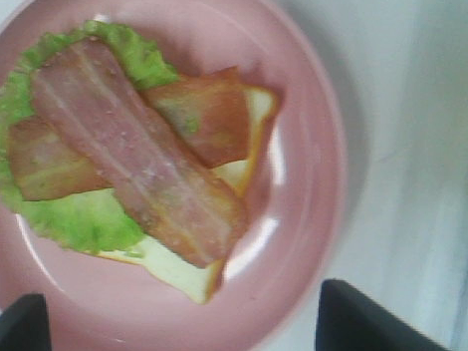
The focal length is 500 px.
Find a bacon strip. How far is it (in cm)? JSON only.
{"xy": [180, 203], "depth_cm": 23.4}
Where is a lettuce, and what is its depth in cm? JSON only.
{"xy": [88, 221], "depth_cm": 25.7}
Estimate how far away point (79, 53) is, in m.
0.25
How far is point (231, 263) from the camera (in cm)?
26.0
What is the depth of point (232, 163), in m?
0.23
